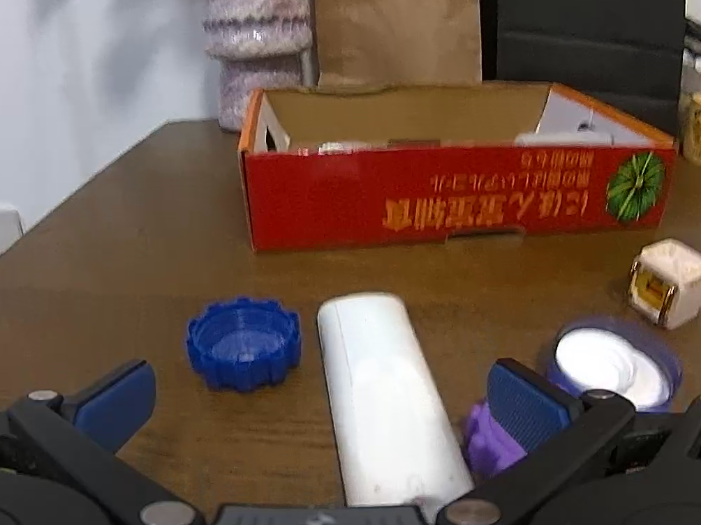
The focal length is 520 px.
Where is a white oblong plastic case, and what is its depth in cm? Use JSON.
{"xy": [396, 445], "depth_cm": 17.9}
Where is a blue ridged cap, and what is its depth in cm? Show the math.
Pixel: (226, 341)
Opposite edges: (186, 344), (300, 344)
Apparent span = 300 - 186 = 114 px
Actual span ≈ 5.2 cm
Distance = focal length × actual span / apparent span = 520 × 5.2 / 114 = 23.7 cm
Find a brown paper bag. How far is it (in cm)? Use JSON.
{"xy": [396, 4], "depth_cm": 57.9}
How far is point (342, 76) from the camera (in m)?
0.64
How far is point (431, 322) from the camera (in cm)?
27.2
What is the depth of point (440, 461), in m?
0.17
